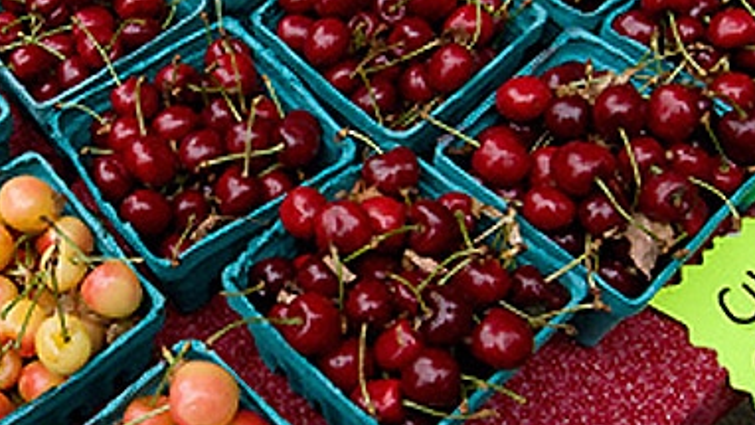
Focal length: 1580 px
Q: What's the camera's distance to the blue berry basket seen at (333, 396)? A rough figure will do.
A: 54 cm
